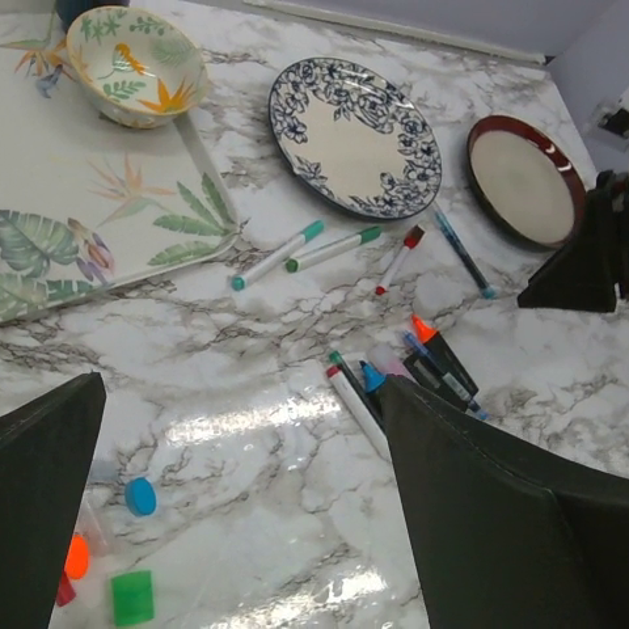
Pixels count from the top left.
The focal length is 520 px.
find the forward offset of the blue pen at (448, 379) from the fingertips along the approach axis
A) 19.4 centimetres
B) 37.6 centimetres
A)

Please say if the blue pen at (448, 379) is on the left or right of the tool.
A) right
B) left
A)

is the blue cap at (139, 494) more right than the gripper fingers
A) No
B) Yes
A)

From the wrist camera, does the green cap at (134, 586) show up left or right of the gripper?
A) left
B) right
A)

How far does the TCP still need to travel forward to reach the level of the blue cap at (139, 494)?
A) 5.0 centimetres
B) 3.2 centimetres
A)

